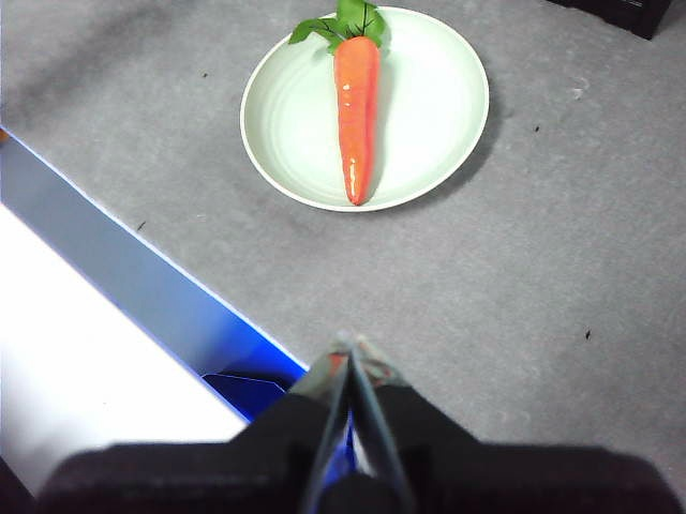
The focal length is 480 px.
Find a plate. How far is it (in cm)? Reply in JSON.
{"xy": [432, 112], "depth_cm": 39.7}
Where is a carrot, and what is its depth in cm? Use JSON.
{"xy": [351, 32], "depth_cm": 40.8}
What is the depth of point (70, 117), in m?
0.454
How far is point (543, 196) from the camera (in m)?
0.359
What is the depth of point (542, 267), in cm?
33.9
